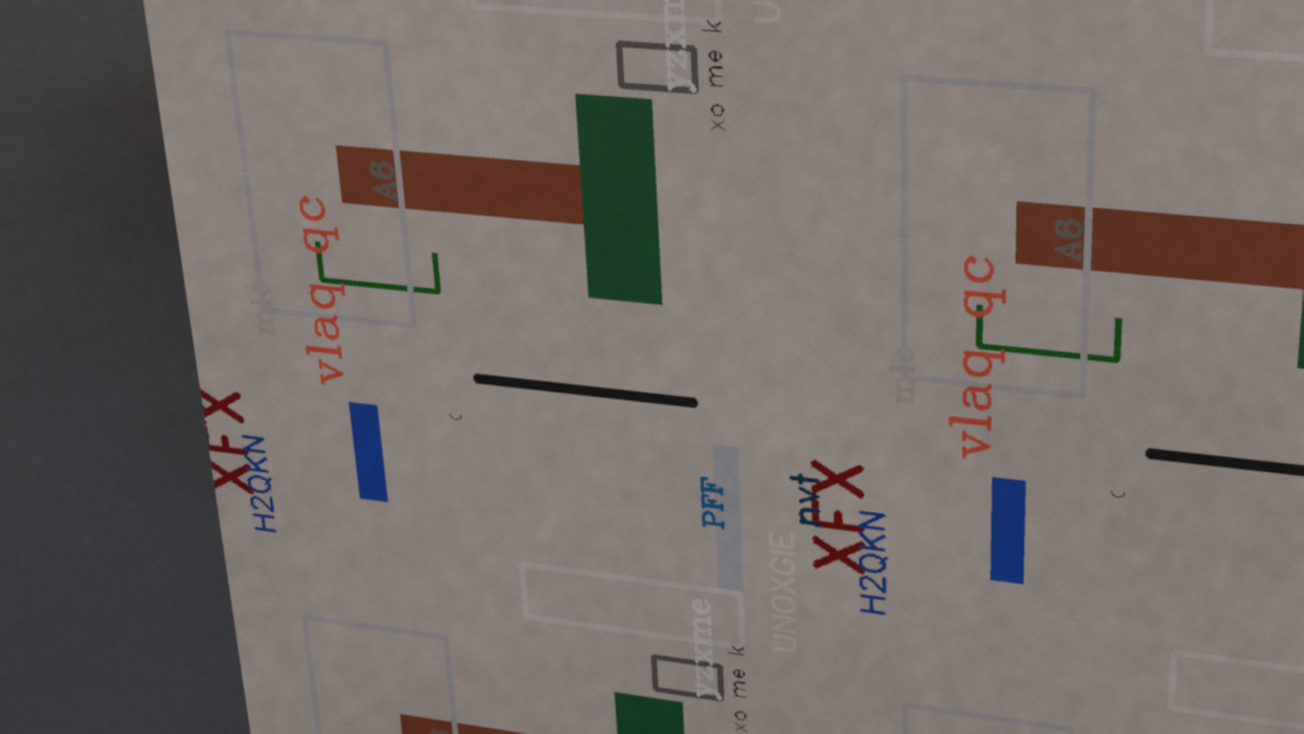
Find the distance between the spot at pixel [512, 671] and the camera. Report lengths in millimeters. Leave out the unit.
=> 419
Find the distance between the spot at pixel [283, 501] and the camera. Report lengths in millimeters. Leave out the unit.
=> 418
Find the distance between the spot at pixel [1077, 245] and the camera. Report lengths in millimeters. Leave out the unit.
=> 351
Find the distance between the spot at pixel [1198, 494] and the camera. Report lengths in millimeters. Leave out the unit.
=> 363
Find the distance between the spot at pixel [1210, 171] and the camera. Report lengths in millimeters. Leave out the unit.
=> 340
Find the distance between the spot at pixel [795, 544] and the camera. Report lengths in millimeters. Leave out the unit.
=> 389
Depth to the spot at pixel [1271, 670], please. Report lengths in millimeters. Leave out the unit.
=> 372
